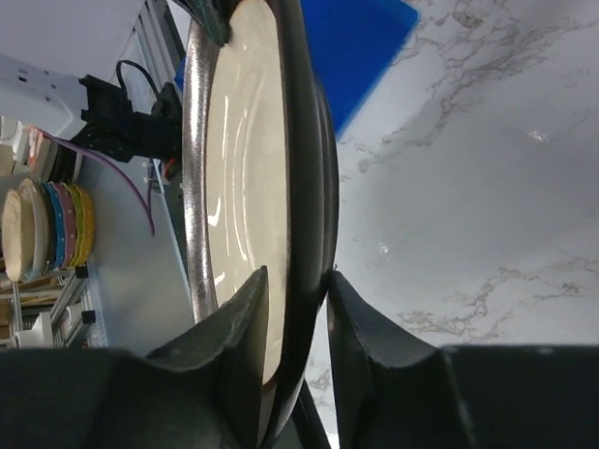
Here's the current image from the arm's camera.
Does point [143, 153] appear closer to the camera than point [553, 47] in this picture? Yes or no?
=> no
What's the distance to point [333, 408] from the camera position? Answer in inches. A rough figure will do.
=> 14 inches
Find the depth of point [369, 342]. Answer in inches. A rough figure will do.
=> 3 inches
Which is farther out, point [113, 279] or point [197, 298]?
=> point [113, 279]
depth of point [546, 94]
Answer in inches. A rough figure will do.
=> 9 inches
How far is point [546, 94] located from point [197, 298]? Answer in inches. A rough figure will do.
=> 10 inches
